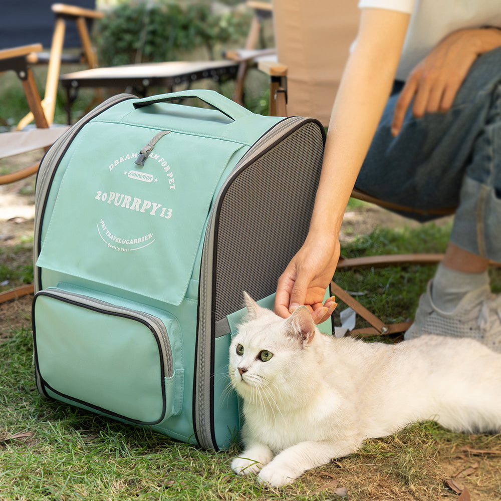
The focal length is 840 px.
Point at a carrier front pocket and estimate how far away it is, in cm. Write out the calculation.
Position in the image: (107, 357)
Edges: (32, 315), (181, 395)
Apparent span = sqrt((181 - 32)**2 + (395 - 315)**2) = 169 px
Real span ~ 21.1 cm
Distance from the camera = focal length * real span / apparent span = 840 * 21.1 / 169 = 104.9 cm
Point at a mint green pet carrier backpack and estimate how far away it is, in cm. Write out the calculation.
Position in the image: (163, 253)
Edges: (105, 413), (220, 95)
Apparent span = sqrt((220 - 105)**2 + (413 - 95)**2) = 338 px
Real span ~ 42.6 cm
Distance from the camera = focal length * real span / apparent span = 840 * 42.6 / 338 = 105.9 cm
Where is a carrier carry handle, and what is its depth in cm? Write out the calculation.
Position in the image: (202, 96)
Edges: (133, 101), (251, 111)
Apparent span = sqrt((251 - 133)**2 + (111 - 101)**2) = 118 px
Real span ~ 15.5 cm
Distance from the camera = focal length * real span / apparent span = 840 * 15.5 / 118 = 110.3 cm
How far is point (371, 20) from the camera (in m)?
1.118
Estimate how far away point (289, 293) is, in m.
1.074
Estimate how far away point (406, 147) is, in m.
1.248
